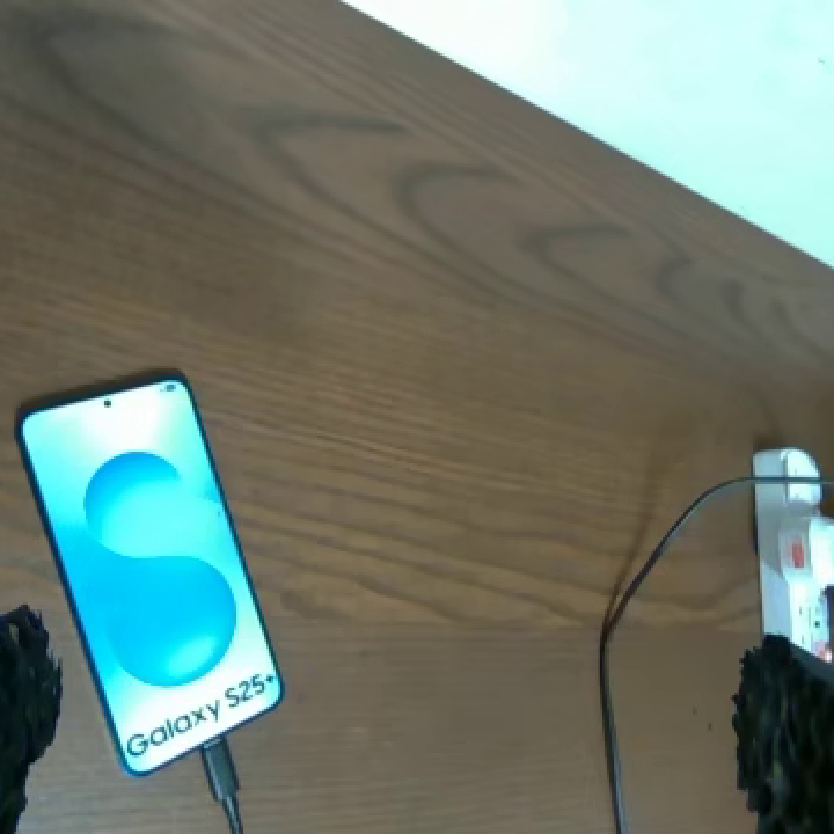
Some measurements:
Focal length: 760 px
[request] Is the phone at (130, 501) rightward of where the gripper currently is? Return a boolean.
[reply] False
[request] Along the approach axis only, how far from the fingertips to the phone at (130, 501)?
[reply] 20.0 cm.
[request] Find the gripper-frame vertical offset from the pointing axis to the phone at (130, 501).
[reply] Down 10.0 cm.
